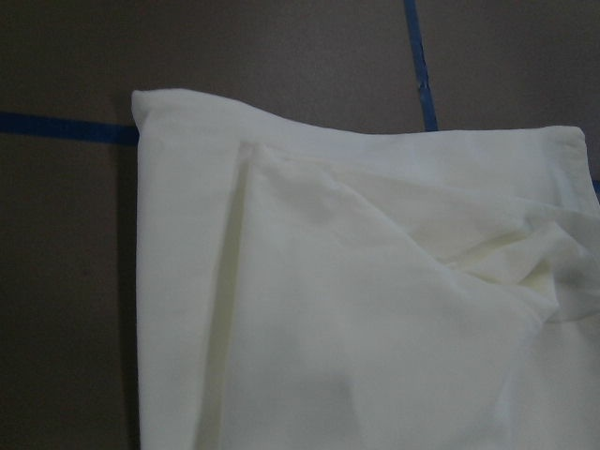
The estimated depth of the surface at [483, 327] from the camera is 23.2 cm.
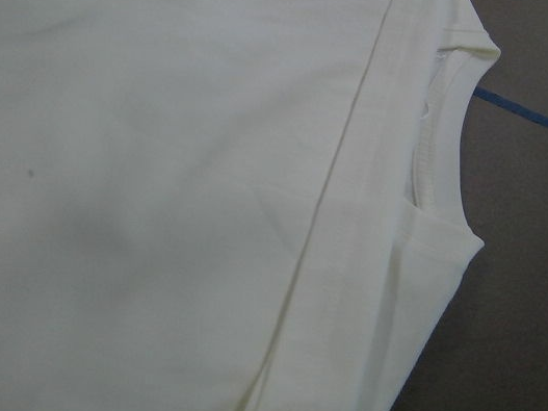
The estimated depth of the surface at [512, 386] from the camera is 22.0 cm.
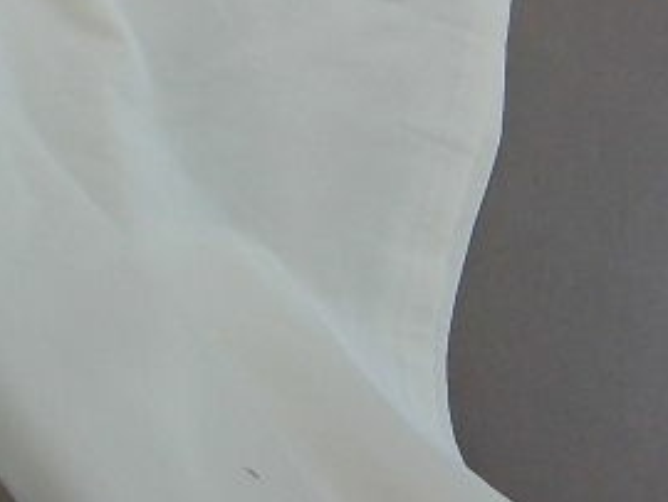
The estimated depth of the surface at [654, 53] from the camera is 60.6 cm.
